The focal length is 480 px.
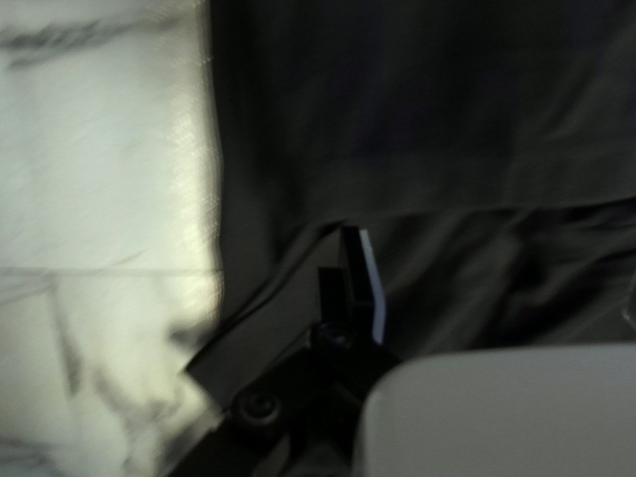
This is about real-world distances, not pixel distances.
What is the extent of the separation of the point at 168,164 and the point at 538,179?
15.9 centimetres

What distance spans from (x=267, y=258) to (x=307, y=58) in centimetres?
8.6

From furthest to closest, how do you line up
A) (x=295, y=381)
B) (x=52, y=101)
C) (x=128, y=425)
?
1. (x=128, y=425)
2. (x=52, y=101)
3. (x=295, y=381)

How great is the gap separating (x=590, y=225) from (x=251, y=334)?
164mm

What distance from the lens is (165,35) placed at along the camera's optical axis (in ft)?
0.603

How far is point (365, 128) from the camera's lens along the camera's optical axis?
19.7cm

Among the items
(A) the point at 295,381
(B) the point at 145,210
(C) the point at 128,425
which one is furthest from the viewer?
(C) the point at 128,425

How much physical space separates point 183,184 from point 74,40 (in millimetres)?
68

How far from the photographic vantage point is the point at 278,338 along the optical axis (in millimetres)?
233

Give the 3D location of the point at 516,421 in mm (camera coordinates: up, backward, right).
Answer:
(-25, -67, 27)

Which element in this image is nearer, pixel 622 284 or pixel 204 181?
pixel 204 181

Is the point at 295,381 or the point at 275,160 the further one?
the point at 275,160

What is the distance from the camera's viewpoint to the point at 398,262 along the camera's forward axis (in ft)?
0.695

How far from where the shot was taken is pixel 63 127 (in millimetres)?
194

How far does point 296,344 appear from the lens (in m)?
0.235

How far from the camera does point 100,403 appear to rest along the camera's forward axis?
25.8 centimetres

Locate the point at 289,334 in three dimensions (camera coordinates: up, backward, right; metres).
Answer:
(-0.047, -0.232, -0.014)

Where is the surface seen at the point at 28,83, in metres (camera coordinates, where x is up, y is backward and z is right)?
(0.061, -0.185, -0.114)

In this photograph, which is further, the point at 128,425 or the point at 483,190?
the point at 128,425

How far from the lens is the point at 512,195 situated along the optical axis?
0.204 metres

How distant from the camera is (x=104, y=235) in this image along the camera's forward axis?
21.6 cm

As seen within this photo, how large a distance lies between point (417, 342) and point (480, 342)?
0.055 metres
